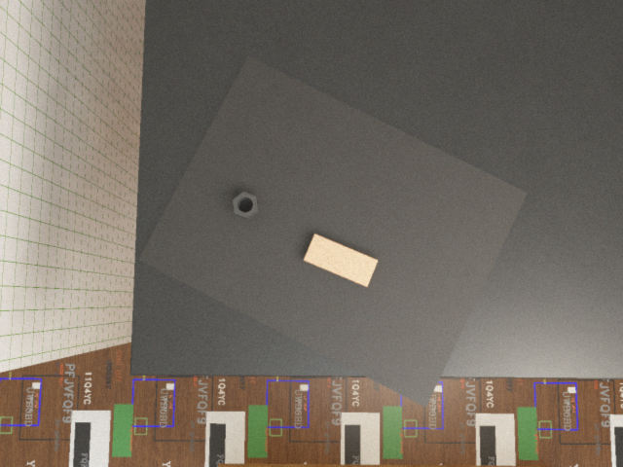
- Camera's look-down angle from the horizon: 84°
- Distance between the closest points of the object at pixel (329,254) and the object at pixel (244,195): 8 centimetres
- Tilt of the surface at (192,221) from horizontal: 0°
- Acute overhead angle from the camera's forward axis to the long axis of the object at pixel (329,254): 68°
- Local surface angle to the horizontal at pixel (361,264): 0°
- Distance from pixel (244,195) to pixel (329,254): 14 centimetres
